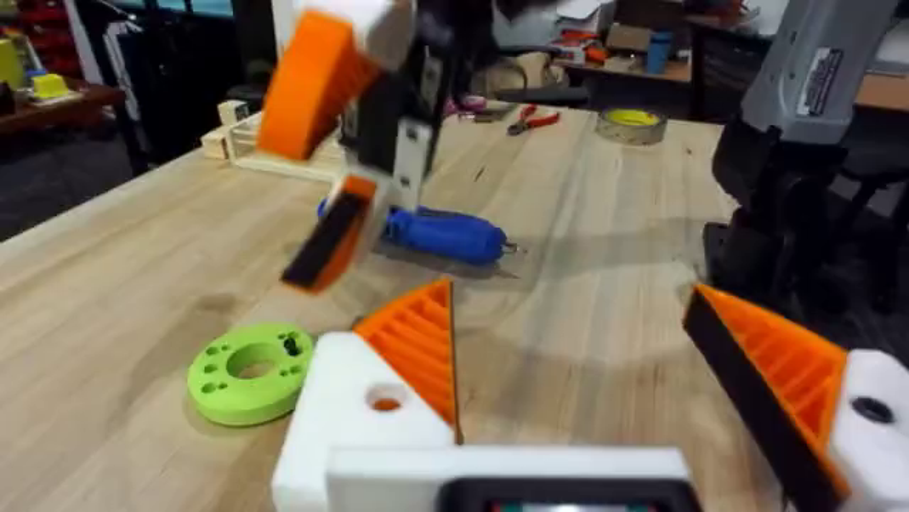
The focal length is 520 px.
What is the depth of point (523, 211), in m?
0.608
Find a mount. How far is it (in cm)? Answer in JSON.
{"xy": [219, 387], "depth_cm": 35.1}
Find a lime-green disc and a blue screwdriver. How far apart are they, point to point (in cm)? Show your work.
Lime-green disc: pixel (253, 373), depth ≈ 38.3 cm
Blue screwdriver: pixel (433, 232), depth ≈ 49.8 cm
Gap across the image ≈ 17.1 cm
Depth gap = 49.8 - 38.3 = 11.5 cm
Straight-line distance = sqrt(gap across the image^2 + depth gap^2) = sqrt(17.1^2 + 11.5^2) = 20.6 cm
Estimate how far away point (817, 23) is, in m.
0.343
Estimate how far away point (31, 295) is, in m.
0.467
